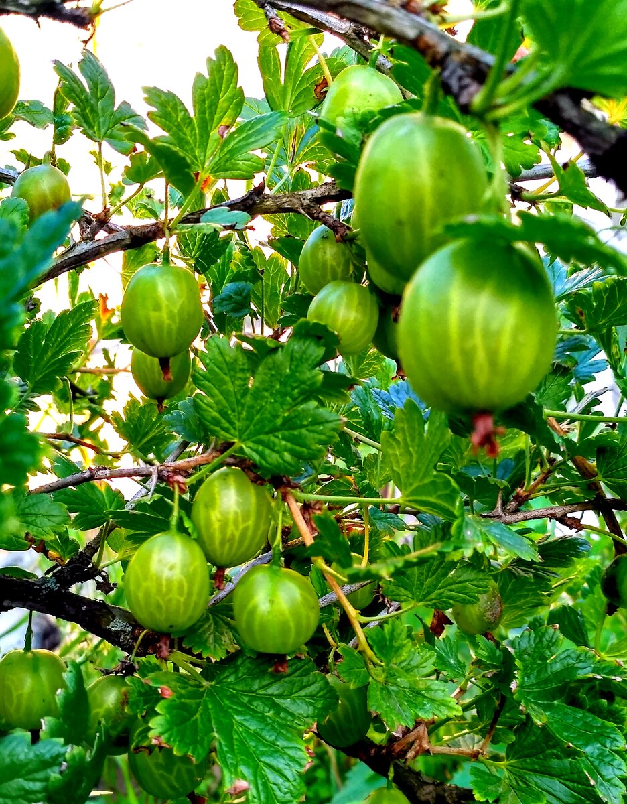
> the depth at the branch at pixel (241, 204)?
approx. 22.6 centimetres
> Check: the stem at pixel (330, 579) nearer than 50 centimetres to camera?
yep
> Which is closer: the green leaf at pixel (262, 407), point (423, 323)?
point (423, 323)
> What's the 3D distance the stem at pixel (330, 579) to the green leaf at pixel (262, 407)?
approx. 3.8 centimetres
